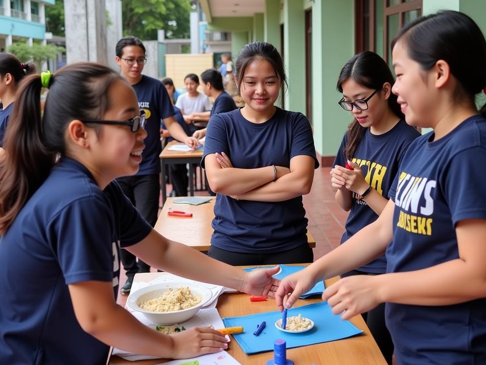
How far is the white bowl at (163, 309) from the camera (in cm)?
181.0
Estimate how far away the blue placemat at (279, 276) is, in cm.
204.9
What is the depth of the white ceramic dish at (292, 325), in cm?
165.8
